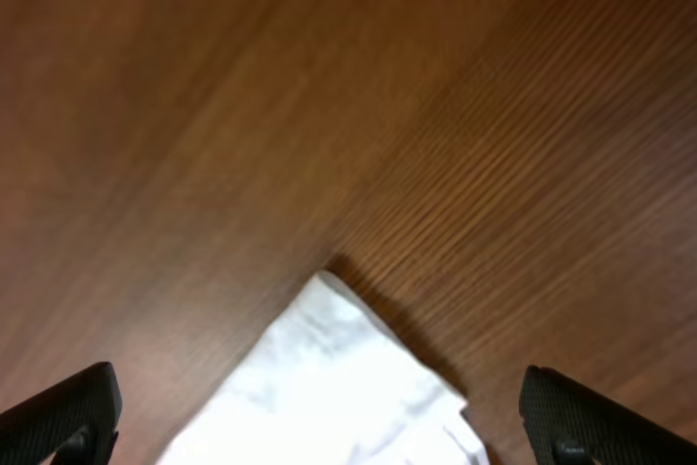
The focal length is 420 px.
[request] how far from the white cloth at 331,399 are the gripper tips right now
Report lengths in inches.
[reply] I'd put it at 5.0 in.
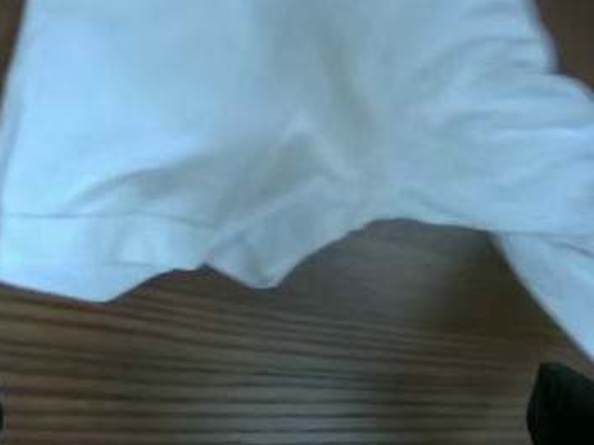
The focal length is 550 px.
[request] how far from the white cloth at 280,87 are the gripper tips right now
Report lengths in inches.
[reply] I'd put it at 7.6 in.
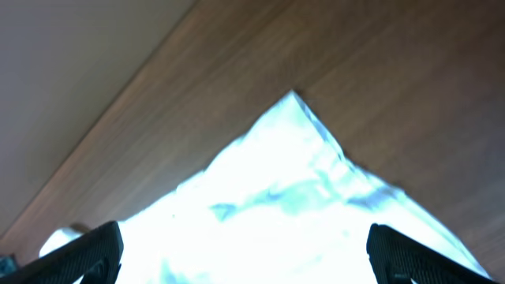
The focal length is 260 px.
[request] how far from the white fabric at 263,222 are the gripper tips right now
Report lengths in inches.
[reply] I'd put it at 11.9 in.
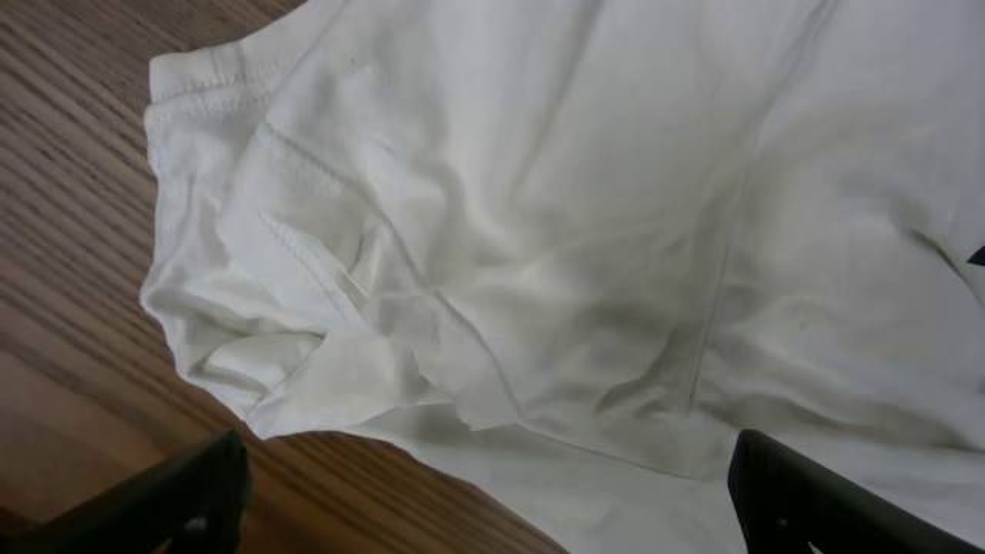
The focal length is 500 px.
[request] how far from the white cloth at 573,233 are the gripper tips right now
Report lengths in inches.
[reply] I'd put it at 4.0 in.
